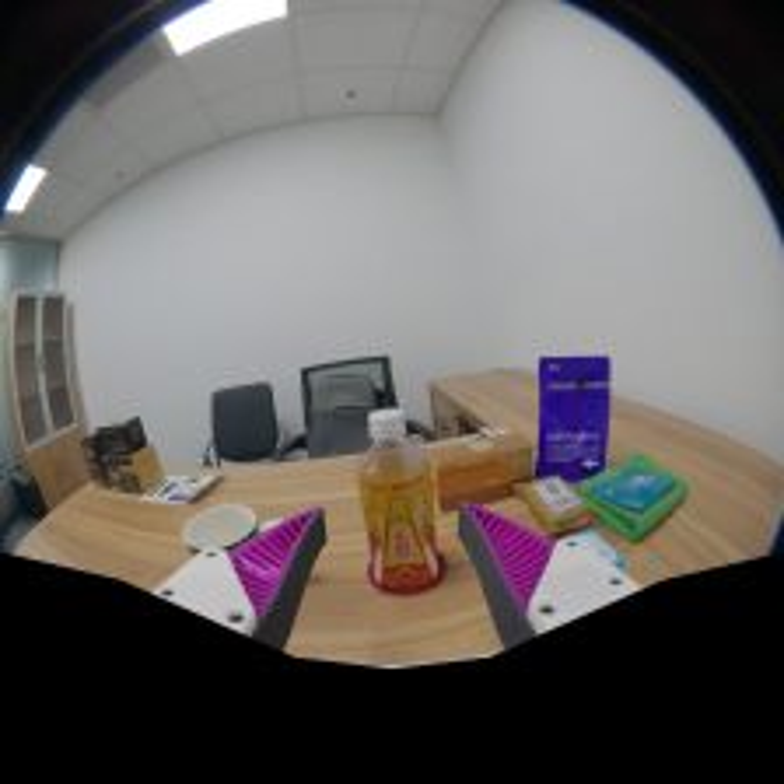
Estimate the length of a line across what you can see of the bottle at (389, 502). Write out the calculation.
True size ~ 5.6 cm
Opposite edges: (364, 505), (430, 498)
Size in pixels = sqrt((430 - 364)**2 + (505 - 498)**2) = 66 px
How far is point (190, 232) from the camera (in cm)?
137.4
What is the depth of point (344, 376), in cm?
128.4
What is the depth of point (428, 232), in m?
1.602
